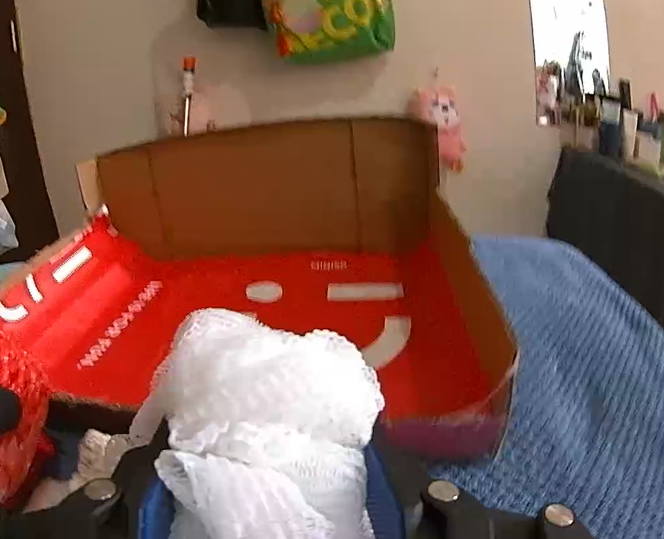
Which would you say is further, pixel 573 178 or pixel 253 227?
pixel 573 178

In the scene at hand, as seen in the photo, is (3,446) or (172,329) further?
(172,329)

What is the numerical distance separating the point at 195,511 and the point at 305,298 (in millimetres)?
266

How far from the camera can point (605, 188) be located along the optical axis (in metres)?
0.858

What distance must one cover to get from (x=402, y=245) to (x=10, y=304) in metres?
0.364

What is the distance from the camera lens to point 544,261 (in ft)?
1.278

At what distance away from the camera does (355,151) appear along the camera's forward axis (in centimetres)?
36.5

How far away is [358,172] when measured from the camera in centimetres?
37.4

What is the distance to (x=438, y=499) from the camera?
7.1 cm

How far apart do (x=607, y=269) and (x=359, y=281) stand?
0.850 m

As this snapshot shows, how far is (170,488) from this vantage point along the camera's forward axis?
2.90 inches

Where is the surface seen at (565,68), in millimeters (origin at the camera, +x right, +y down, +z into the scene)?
(744, -631, 1004)

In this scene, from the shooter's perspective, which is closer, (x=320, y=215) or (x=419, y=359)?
(x=419, y=359)

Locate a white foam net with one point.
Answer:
(269, 448)

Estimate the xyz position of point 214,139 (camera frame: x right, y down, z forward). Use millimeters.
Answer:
(-109, -128, 369)

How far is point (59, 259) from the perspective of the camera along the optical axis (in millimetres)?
324

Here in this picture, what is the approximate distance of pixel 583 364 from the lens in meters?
0.242

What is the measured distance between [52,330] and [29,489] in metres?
0.162
